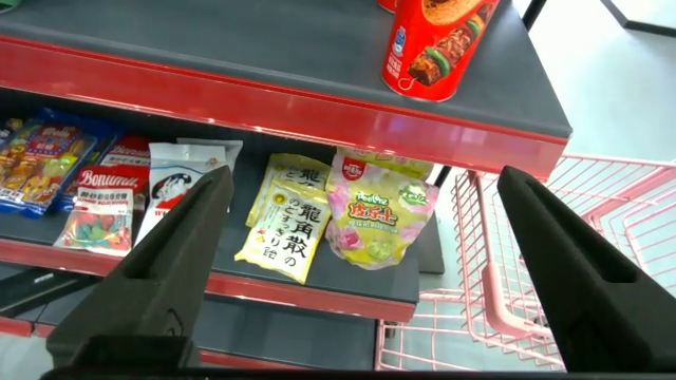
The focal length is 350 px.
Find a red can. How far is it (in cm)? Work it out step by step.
Location: (438, 42)
Opposite edges: (391, 36), (473, 52)
Size in the image = sqrt((473 - 391)^2 + (52 - 36)^2) = 84 px
Physical size ≈ 6.0 cm
Distance = focal length * physical size / size in the image = 350 * 6.0 / 84 = 25.0 cm
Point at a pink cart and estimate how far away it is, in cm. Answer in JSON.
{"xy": [498, 300], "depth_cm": 40.7}
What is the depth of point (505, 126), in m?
0.28
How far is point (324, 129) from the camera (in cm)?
28.4
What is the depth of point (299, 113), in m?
0.28
